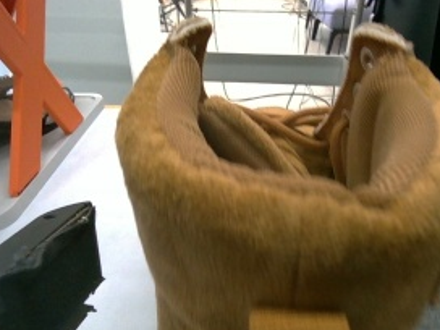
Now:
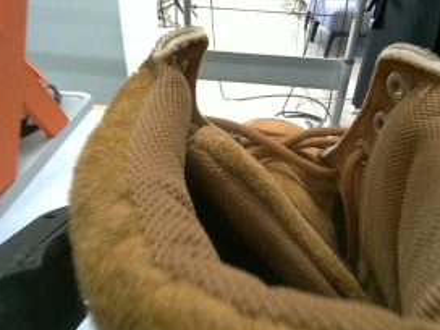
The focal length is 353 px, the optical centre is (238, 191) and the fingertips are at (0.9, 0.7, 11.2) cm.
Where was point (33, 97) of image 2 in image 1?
[52, 97]
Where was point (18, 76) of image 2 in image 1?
[39, 77]
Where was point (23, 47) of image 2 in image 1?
[43, 51]
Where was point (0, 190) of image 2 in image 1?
[27, 180]
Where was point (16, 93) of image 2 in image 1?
[39, 92]
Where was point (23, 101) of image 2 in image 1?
[44, 100]
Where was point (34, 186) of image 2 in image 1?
[56, 178]
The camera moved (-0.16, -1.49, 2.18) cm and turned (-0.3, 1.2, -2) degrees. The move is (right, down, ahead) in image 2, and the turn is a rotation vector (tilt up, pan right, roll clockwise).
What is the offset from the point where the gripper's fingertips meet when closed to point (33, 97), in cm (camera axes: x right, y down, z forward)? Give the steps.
In image 1: (52, 97)
Lens distortion: small
Corrected for the turn = (52, 97) rotated by (0.3, -1.2, 2) degrees = (46, 87)
Parallax in x = 46 - 33 = 13 px
Pixels from centre = 46 - 238 = -192 px
Depth = (focal length × move right - pixels from centre × move ahead) / parallax = (353 × (-0.16) - (-192) × 2.18) / 13 = (-56.48 - (-418.56)) / 13 = 362.08 / 13 = 27.9 cm
Right of the camera ≈ -16.5 cm
Down from the camera ≈ -7.5 cm
Offset = (right, down, depth) - fingertips = (-16.5, -7.5, 27.9) - (0.9, 0.7, 11.2) = (-17.4, -8.2, 16.7) cm
Between the fingers? no
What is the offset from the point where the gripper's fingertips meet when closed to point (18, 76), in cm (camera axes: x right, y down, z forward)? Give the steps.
In image 1: (39, 77)
Lens distortion: small
Corrected for the turn = (39, 77) rotated by (0.3, -1.2, 2) degrees = (33, 66)
Parallax in x = 33 - 18 = 15 px
Pixels from centre = 33 - 238 = -205 px
Depth = (focal length × move right - pixels from centre × move ahead) / parallax = (353 × (-0.16) - (-205) × 2.18) / 15 = (-56.48 - (-446.9)) / 15 = 390.42 / 15 = 26.0 cm
Right of the camera ≈ -16.4 cm
Down from the camera ≈ -8.6 cm
Offset = (right, down, depth) - fingertips = (-16.4, -8.6, 26.0) - (0.9, 0.7, 11.2) = (-17.3, -9.3, 14.8) cm
Between the fingers? no
